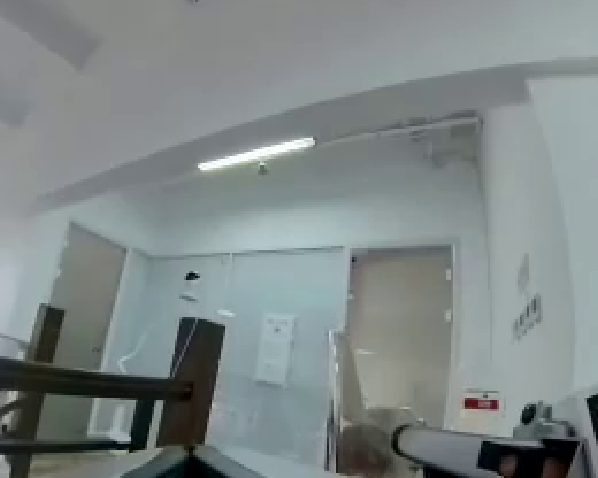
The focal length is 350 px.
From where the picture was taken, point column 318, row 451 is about 2.9 m away.
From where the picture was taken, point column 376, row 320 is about 3.3 m away.
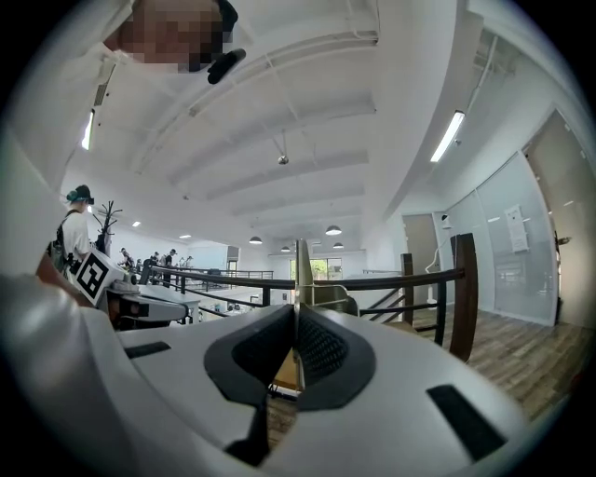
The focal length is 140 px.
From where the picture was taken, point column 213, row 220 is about 5.6 m away.
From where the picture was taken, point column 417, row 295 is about 2.7 m away.
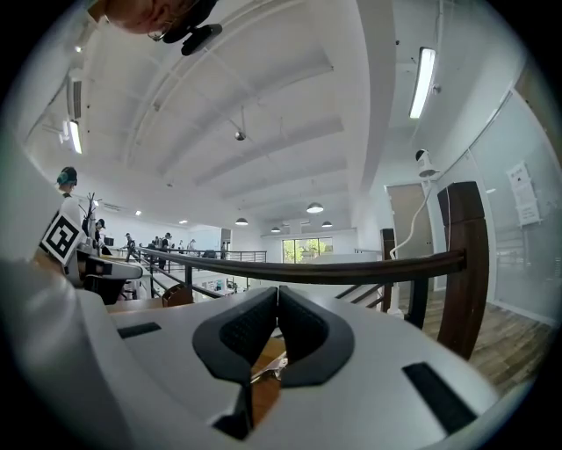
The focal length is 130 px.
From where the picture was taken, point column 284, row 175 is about 4.5 m away.
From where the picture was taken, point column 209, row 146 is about 3.2 m away.
